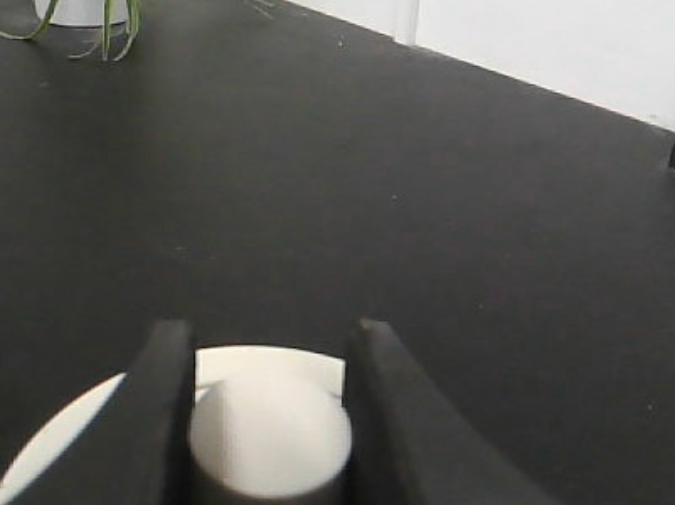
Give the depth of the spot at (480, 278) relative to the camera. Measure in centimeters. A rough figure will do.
around 60 centimeters
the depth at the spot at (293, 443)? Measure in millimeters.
around 112 millimeters
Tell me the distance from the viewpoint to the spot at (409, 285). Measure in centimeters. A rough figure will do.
around 58 centimeters
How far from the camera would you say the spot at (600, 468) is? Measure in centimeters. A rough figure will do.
around 44 centimeters
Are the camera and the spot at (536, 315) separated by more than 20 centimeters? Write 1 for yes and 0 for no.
1
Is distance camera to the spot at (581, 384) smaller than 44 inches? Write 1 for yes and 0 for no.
1
